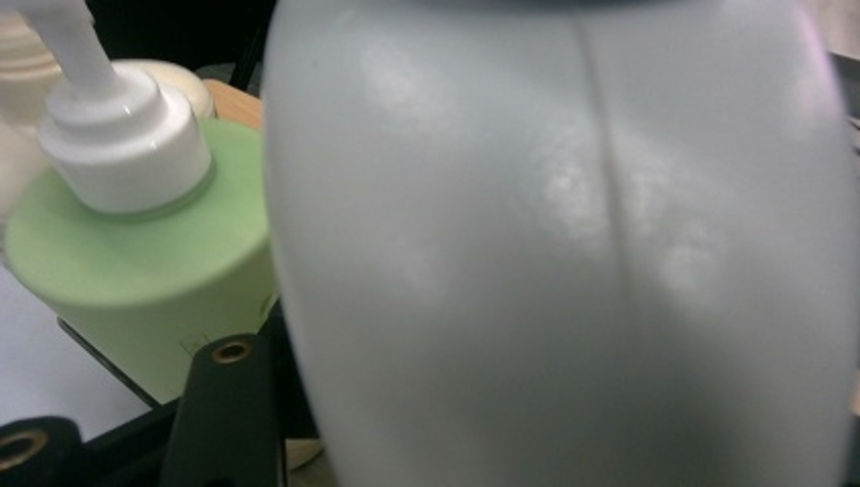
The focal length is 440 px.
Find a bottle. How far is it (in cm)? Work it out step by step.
Position in the image: (138, 228)
Opposite edges: (30, 290), (187, 107)
Span in the image = sqrt((187 - 30)^2 + (290 - 107)^2) = 241 px
Physical span: about 6.0 cm
Depth = focal length * physical span / span in the image = 440 * 6.0 / 241 = 11.0 cm
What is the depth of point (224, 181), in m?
0.128
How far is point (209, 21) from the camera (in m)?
1.469
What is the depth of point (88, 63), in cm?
9.9
